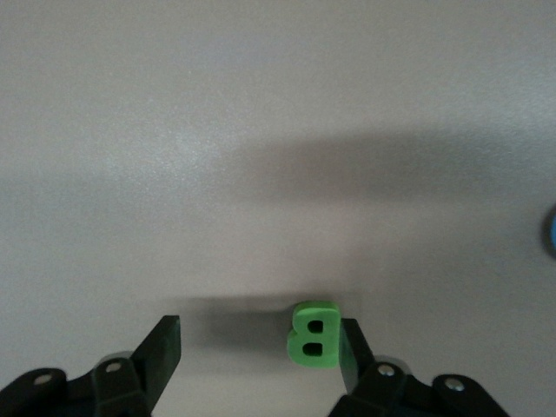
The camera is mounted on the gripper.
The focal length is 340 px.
In a straight line, how far is the small green foam letter @ (314, 339) from the fingertips? Approx. 1.1 inches.
